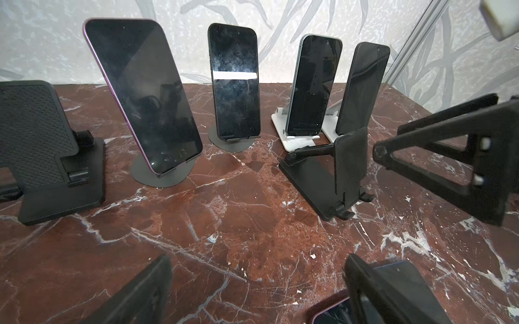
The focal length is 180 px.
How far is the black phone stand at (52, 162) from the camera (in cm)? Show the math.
Actual size: about 12.9 cm
Edges: (52, 87), (52, 219)
Size in pixels = 219 - 87 = 132 px
Depth = focal length * actual size / size in pixels = 180 * 12.9 / 132 = 17.6 cm
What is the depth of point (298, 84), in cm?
28.7
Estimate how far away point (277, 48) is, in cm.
50.1
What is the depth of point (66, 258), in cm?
17.9
